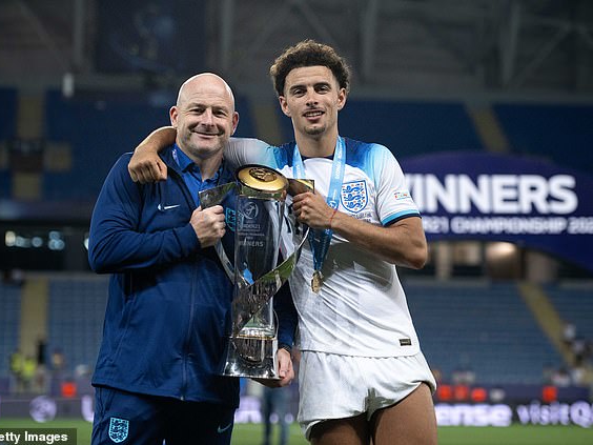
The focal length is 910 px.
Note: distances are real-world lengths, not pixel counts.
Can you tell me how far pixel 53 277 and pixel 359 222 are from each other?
22.2 metres

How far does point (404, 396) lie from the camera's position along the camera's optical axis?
326 cm

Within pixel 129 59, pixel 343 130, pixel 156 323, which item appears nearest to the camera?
pixel 156 323

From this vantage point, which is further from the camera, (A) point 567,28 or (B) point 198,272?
(A) point 567,28

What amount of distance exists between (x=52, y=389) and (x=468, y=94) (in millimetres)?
16133

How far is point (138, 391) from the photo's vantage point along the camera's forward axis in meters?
3.11

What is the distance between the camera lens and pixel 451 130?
26.5 m

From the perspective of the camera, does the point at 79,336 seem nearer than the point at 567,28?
Yes

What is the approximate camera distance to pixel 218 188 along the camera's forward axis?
10.6ft

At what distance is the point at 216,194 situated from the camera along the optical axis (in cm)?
322

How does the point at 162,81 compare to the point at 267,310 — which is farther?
the point at 162,81

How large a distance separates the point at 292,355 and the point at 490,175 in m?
5.92

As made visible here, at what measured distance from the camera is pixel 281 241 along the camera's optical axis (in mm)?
3477

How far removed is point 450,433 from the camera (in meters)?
13.6

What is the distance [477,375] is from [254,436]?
951cm

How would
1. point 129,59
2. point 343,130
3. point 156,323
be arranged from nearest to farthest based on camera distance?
point 156,323
point 129,59
point 343,130

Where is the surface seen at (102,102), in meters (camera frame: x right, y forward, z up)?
(-5.39, 25.43, 3.33)

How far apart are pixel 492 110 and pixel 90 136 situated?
11776 millimetres

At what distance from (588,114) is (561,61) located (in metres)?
2.00

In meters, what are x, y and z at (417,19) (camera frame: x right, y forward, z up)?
(3.68, 27.67, 6.15)

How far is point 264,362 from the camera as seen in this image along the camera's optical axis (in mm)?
3179

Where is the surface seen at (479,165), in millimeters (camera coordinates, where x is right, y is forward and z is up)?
(1805, 8970, 558)

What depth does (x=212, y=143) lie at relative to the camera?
10.9 feet
